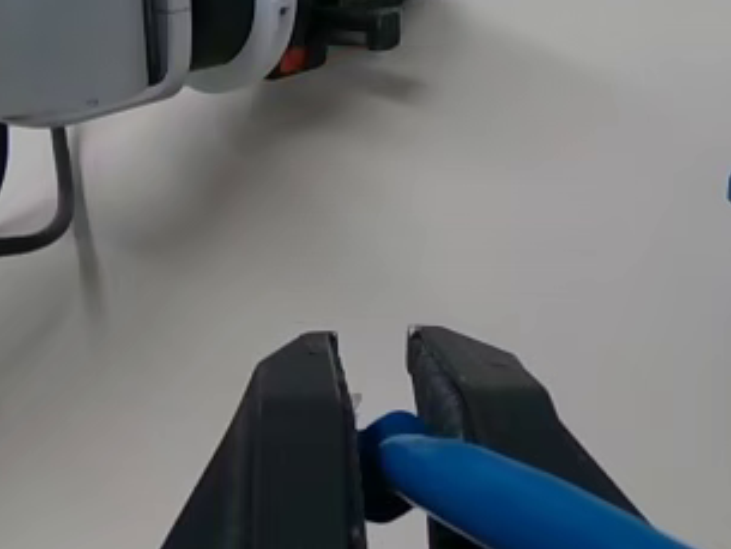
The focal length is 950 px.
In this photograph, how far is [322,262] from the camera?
27.8 cm

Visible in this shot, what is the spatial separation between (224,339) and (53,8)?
10.0 centimetres

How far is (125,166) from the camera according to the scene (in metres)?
0.333

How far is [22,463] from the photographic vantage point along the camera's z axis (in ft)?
0.812

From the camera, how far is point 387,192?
29.1 centimetres

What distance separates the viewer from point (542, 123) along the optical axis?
0.294 m

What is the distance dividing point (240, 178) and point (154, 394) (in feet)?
0.295

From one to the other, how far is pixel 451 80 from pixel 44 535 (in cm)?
19.4

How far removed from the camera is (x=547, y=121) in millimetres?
295

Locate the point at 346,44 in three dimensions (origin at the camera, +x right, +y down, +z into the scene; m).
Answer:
(-0.007, -0.085, 0.349)

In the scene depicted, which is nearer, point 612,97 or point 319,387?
point 319,387

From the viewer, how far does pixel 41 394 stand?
264 mm

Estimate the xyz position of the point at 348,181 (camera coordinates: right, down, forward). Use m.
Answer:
(-0.006, -0.030, 0.300)

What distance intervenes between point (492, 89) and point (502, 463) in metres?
0.259

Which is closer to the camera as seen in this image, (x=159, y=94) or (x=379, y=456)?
(x=379, y=456)

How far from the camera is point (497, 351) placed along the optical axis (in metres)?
0.092

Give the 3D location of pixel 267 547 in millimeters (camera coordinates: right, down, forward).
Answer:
(-7, 18, 62)

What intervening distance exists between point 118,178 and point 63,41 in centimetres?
8.7

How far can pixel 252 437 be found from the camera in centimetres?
7.3
